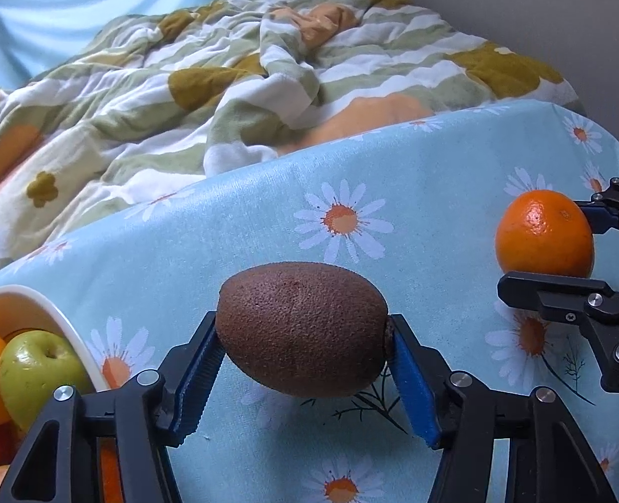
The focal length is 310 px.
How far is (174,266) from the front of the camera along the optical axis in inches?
6.23

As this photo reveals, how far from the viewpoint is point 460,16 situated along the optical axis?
27.80 inches

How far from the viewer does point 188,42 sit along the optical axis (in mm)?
627

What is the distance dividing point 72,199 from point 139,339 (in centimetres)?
43.9

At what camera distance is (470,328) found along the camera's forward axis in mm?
140

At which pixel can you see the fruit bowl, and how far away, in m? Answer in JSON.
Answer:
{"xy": [57, 318], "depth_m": 0.107}

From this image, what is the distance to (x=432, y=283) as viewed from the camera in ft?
0.497

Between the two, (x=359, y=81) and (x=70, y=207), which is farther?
(x=359, y=81)

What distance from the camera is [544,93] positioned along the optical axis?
0.368 m

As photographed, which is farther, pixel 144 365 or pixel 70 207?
pixel 70 207

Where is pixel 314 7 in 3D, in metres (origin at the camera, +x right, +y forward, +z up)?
(0.015, 0.659, 0.672)

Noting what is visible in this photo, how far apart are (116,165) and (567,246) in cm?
55.7

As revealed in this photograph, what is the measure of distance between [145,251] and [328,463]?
14.9 centimetres

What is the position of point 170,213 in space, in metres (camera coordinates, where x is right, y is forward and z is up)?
(-0.085, 0.174, 0.023)

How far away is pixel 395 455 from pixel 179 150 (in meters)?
0.473

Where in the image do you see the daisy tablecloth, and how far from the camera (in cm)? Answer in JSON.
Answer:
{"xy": [433, 194], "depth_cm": 17.6}

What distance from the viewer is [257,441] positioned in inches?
4.72

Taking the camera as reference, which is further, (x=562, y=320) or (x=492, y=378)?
(x=492, y=378)

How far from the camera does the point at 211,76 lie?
0.461 metres
